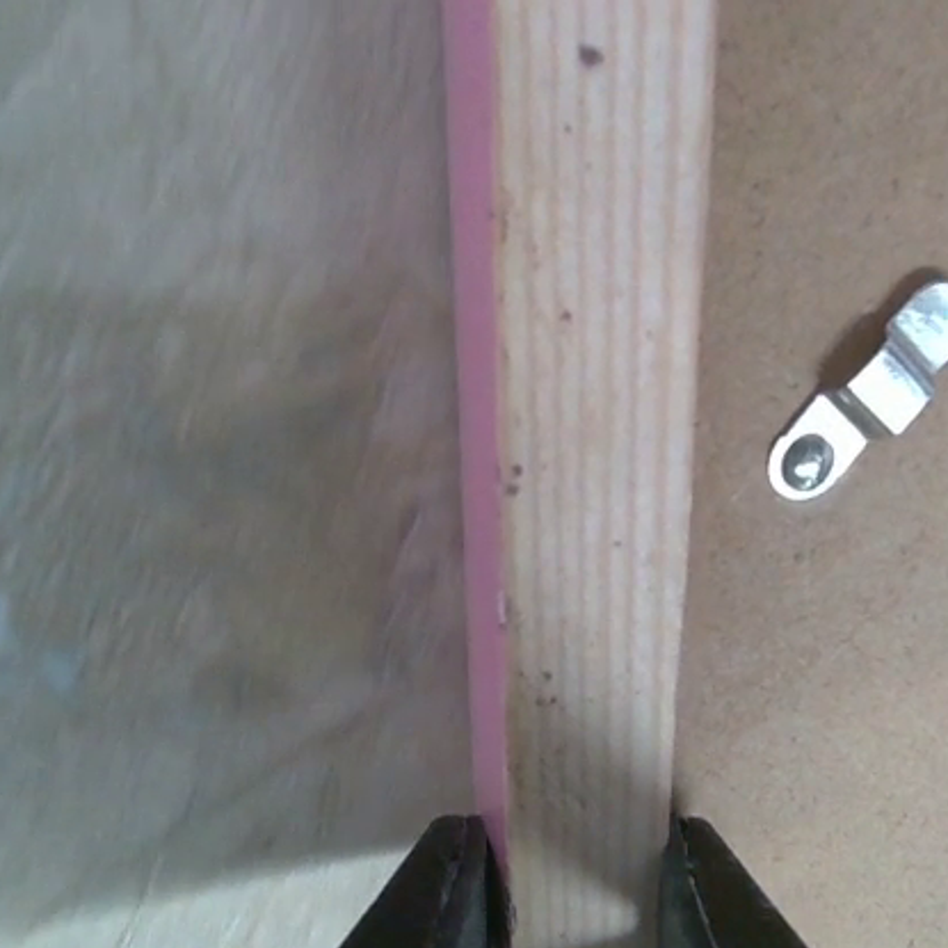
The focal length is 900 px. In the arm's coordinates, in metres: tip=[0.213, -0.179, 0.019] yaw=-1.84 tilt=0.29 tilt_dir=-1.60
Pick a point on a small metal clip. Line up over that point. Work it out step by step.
Small metal clip: pixel (892, 389)
Where the gripper would land: (575, 867)
Offset right in the picture ≈ 0.032 m
Offset up in the picture ≈ 0.049 m
Picture right, in the arm's axes = (cos(yaw), sin(yaw)) = (cos(-1.84), sin(-1.84)) = (-0.266, -0.964)
Picture up, in the arm's axes = (-sin(yaw), cos(yaw)) = (0.964, -0.266)
Move = offset right * picture right + offset up * picture up = 0.032 * (-0.266, -0.964) + 0.049 * (0.964, -0.266) = (0.039, -0.044) m
New position = tip + move = (0.213, -0.179) + (0.039, -0.044) = (0.252, -0.223) m
Distance to move = sqrt(0.039^2 + (-0.044)^2) = 0.059 m
Lined up already (within 0.02 m)? 0.059 >= 0.02, so no
